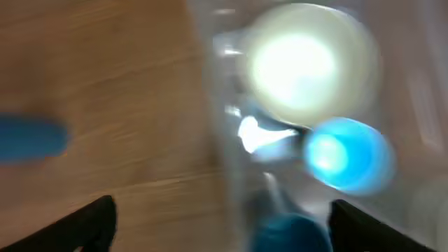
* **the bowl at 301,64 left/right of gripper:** right
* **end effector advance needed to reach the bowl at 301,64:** 305 mm
